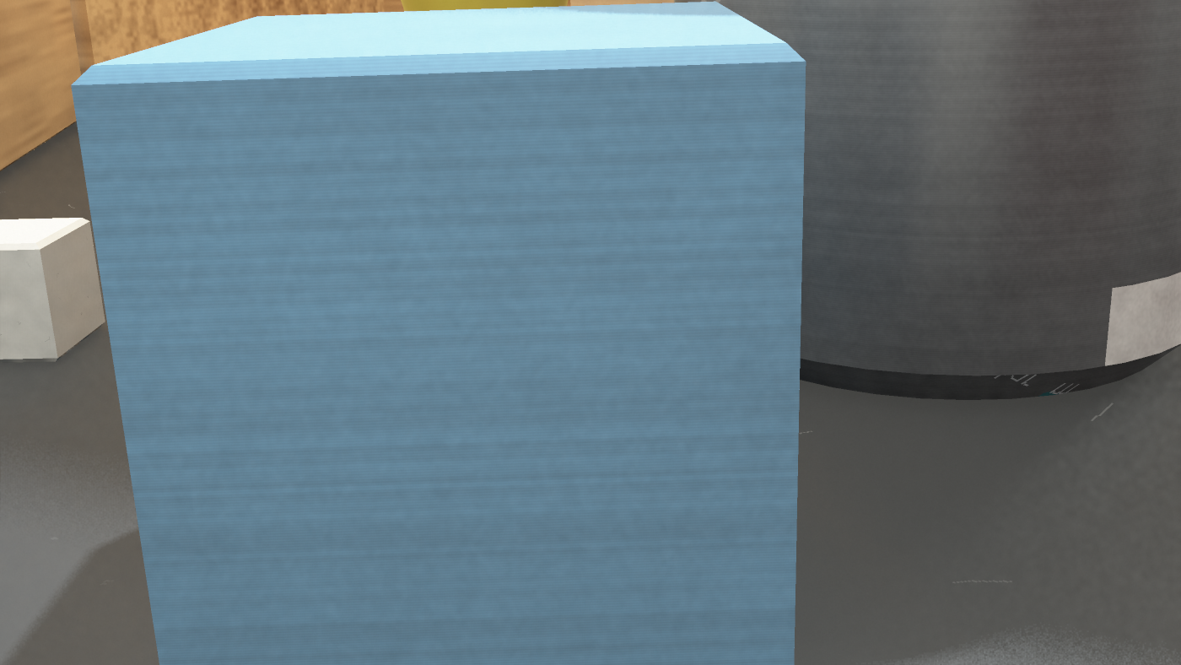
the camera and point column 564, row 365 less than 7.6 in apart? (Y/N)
Y
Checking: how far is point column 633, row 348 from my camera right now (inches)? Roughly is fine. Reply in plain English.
It's 4 in away.
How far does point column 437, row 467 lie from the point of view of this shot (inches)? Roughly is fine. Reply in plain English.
Roughly 5 in from the viewpoint.
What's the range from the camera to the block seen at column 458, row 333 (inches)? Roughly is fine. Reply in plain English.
Depth: 4 in.
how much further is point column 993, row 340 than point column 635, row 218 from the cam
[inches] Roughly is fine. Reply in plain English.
Something like 3 in.
